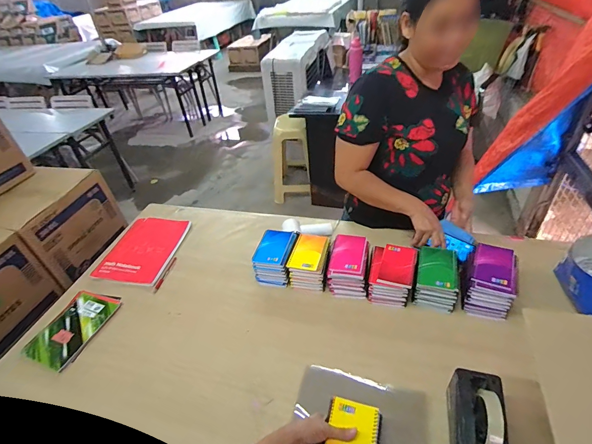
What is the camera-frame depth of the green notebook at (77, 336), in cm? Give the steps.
Opposite edges: (38, 363), (107, 295)
True size parallel to the image plane ≈ 26.4 cm
Apparent size = √((107 - 38)² + (363 - 295)²) = 97 px
Focal length ≈ 330 px
Depth = focal length · true size / apparent size = 330 · 26.4 / 97 = 89.8 cm
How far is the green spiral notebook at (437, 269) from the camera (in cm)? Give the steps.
Opposite edges: (437, 247), (437, 289)
True size parallel to the image plane ≈ 10.7 cm
Apparent size = 289 - 247 = 42 px
Depth = focal length · true size / apparent size = 330 · 10.7 / 42 = 84.1 cm
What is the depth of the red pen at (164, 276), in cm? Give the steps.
Opposite edges: (176, 257), (153, 293)
True size parallel to the image plane ≈ 13.5 cm
Apparent size = √((176 - 153)² + (293 - 257)²) = 43 px
Depth = focal length · true size / apparent size = 330 · 13.5 / 43 = 103.6 cm
